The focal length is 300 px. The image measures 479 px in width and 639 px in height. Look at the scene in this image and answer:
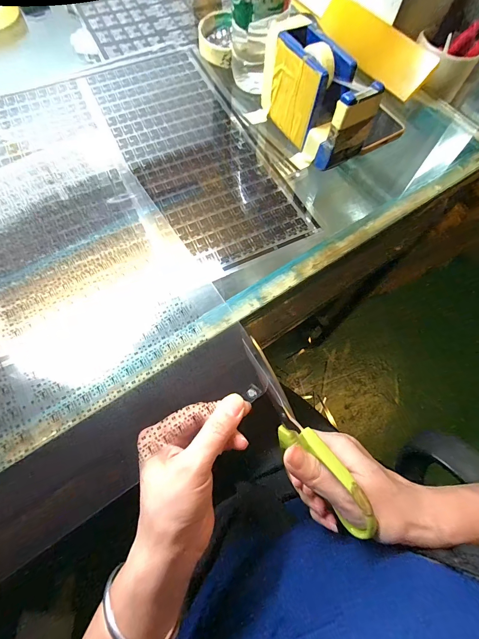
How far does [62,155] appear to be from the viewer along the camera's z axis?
1.091 ft

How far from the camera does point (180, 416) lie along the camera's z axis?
9.08 inches

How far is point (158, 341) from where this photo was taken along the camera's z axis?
0.255 meters

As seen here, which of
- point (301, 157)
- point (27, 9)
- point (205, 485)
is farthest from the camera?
point (27, 9)

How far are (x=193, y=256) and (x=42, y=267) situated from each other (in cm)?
13.8

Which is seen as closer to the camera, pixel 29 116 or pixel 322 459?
pixel 322 459

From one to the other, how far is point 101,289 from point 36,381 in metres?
0.091

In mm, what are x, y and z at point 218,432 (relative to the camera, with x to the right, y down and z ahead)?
(-15, 80, 214)

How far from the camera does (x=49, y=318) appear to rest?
0.261m

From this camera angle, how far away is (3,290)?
0.883 ft

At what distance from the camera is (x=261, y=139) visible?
360mm

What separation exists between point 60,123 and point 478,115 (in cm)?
52.7

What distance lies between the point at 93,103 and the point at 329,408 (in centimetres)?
98.5

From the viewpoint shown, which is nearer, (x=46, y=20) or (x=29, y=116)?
(x=29, y=116)

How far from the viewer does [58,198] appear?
311 millimetres

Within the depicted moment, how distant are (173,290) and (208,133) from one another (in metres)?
0.215

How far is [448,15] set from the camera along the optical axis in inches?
16.98

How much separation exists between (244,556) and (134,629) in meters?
0.145

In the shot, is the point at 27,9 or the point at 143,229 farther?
the point at 27,9

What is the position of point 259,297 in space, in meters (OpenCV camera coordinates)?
(0.019, -0.021, 0.283)

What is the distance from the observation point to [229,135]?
1.185ft

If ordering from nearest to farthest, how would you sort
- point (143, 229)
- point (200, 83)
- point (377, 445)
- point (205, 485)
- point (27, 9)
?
point (205, 485) < point (143, 229) < point (200, 83) < point (27, 9) < point (377, 445)

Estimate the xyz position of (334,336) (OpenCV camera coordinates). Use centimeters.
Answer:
(34.5, 6.1, 109.7)
